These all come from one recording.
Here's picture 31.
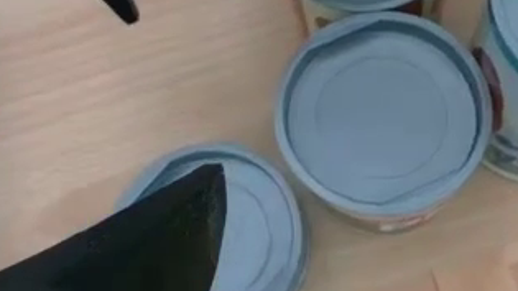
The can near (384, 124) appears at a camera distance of 15.9 centimeters.
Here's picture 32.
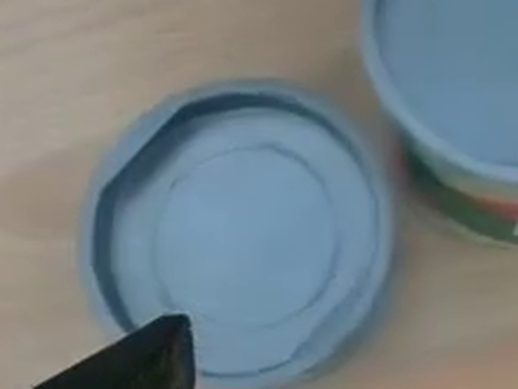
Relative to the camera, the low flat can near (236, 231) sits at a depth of 16.3 centimeters.
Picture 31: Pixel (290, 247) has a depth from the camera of 17.8 centimeters.
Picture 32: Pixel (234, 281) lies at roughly 15.9 centimeters from the camera.
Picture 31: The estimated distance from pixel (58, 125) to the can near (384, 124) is 14.7 centimeters.
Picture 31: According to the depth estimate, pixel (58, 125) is 24.2 centimeters from the camera.
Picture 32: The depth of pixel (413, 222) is 18.1 centimeters.
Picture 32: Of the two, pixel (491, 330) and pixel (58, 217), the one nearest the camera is pixel (491, 330).
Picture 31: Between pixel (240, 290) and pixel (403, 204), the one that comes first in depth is pixel (403, 204).
